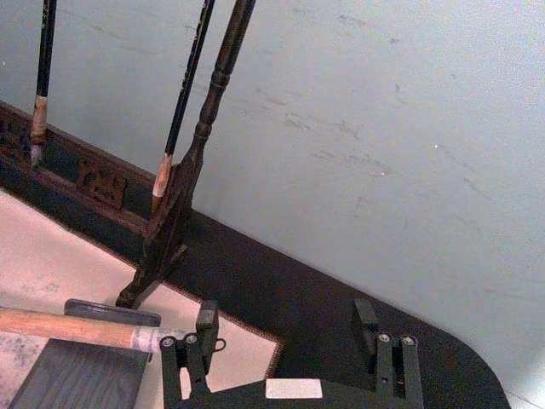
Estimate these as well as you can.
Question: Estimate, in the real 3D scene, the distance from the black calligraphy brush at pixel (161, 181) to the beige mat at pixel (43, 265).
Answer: The beige mat at pixel (43, 265) lies at a distance from the black calligraphy brush at pixel (161, 181) of about 14.1cm.

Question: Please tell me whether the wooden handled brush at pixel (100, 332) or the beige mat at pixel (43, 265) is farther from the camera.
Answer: Of the wooden handled brush at pixel (100, 332) and the beige mat at pixel (43, 265), the one farther from the camera is the beige mat.

